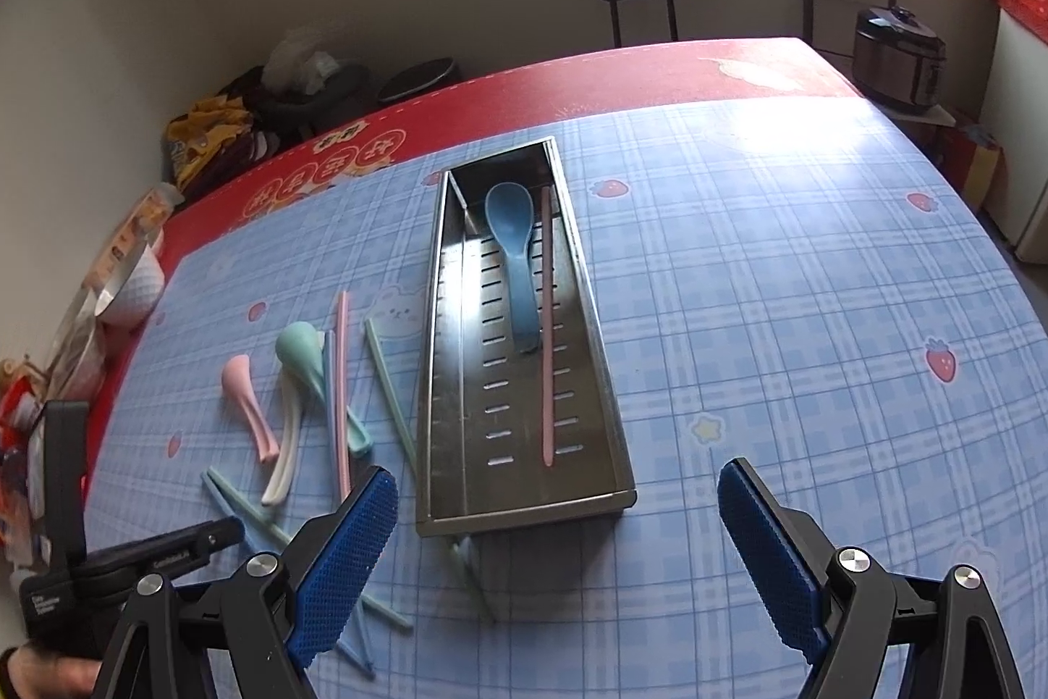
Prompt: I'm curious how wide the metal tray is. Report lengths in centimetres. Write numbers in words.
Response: Nine centimetres

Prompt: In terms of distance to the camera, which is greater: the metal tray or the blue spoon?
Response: The blue spoon

